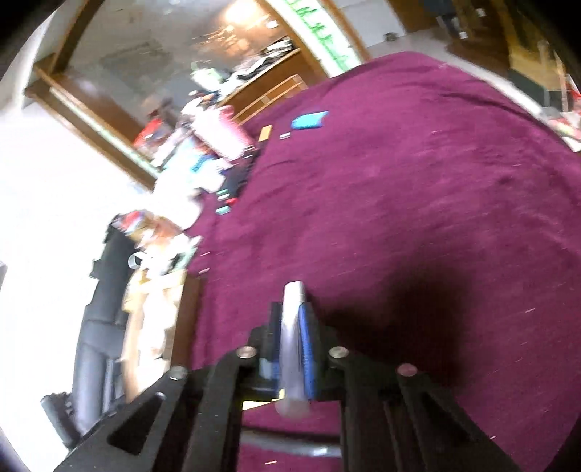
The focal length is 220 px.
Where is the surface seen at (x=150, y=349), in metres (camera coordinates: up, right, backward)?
(-0.173, -0.237, -0.308)

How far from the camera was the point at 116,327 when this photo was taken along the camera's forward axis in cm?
95.0

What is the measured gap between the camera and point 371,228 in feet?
0.67

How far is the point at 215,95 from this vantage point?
96.4 cm

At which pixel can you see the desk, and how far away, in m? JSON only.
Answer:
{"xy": [418, 218], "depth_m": 0.178}

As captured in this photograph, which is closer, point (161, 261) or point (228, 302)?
point (228, 302)

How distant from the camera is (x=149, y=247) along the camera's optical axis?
1.343ft

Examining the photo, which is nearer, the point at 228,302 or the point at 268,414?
the point at 268,414

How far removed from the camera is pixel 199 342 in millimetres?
273

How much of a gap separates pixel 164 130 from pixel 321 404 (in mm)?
583

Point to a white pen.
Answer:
(292, 320)

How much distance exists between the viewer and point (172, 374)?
0.06 metres

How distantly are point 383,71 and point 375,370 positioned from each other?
56.1cm

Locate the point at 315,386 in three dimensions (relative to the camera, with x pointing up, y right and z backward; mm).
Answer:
(-46, 10, -66)

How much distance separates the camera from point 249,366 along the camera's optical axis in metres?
0.07

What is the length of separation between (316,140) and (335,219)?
7.41 inches

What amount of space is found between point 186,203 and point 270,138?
0.24m

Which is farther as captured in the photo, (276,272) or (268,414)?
(276,272)

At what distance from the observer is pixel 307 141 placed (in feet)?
1.20
